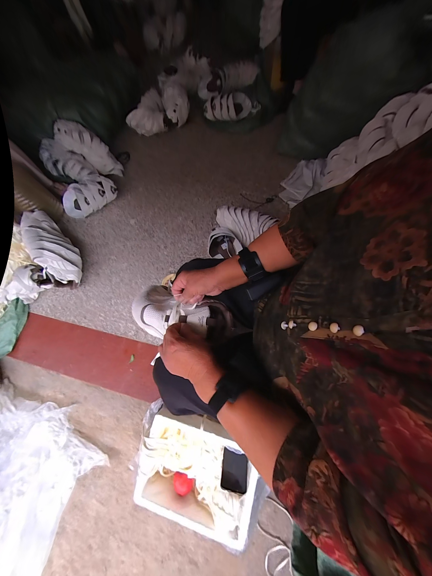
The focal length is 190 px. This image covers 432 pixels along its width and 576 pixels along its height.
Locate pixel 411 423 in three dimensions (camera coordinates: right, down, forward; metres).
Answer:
(0.135, 0.093, 0.132)

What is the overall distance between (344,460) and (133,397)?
0.822 m

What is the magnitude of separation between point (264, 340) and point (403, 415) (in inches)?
8.85

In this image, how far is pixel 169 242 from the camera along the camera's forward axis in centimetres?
103.5

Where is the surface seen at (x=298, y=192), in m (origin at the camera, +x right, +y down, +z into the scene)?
(0.410, -0.474, 0.958)

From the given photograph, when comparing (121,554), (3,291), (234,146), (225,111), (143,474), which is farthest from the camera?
(225,111)

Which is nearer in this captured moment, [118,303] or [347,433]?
[347,433]

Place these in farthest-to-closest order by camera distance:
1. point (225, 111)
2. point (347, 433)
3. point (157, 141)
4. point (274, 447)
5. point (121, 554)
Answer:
point (157, 141) → point (225, 111) → point (121, 554) → point (274, 447) → point (347, 433)

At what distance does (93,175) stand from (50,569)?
1728mm

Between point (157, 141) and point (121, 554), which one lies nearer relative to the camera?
point (121, 554)

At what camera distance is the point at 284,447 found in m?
0.244

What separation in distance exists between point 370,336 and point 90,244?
4.182ft

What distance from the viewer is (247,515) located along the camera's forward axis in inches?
20.80

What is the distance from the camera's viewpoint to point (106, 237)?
109.6 cm

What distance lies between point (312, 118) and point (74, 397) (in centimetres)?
149.4

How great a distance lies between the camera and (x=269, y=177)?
1.118m

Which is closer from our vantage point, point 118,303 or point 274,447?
point 274,447

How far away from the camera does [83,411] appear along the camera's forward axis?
80.5cm

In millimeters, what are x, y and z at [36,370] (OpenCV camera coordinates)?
(-807, 370, 865)

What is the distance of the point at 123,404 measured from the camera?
0.790 metres

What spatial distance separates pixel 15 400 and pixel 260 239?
1219 mm

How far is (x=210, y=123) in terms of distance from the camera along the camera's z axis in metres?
1.279

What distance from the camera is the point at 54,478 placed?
0.704 metres
